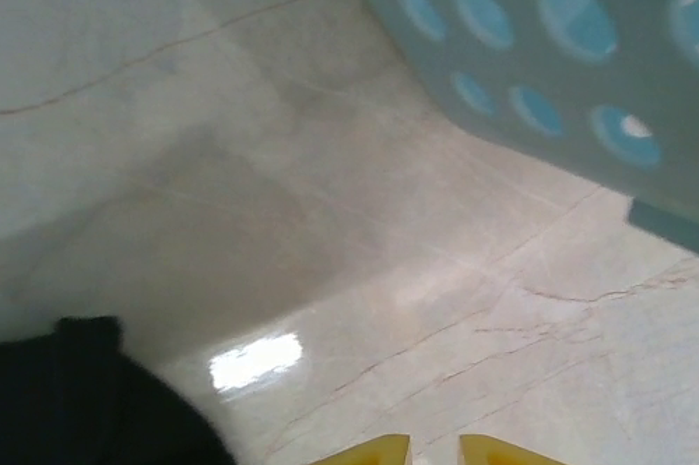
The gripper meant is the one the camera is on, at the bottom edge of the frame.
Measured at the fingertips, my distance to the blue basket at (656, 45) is 7.3 centimetres.
